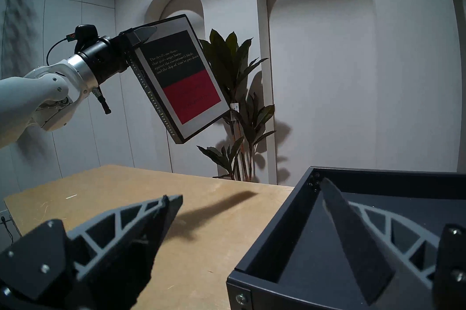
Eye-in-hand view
How long is the dark book @ (170,65) please?

26.5 cm

Depth to the dark book @ (170,65), please.

47.1 cm

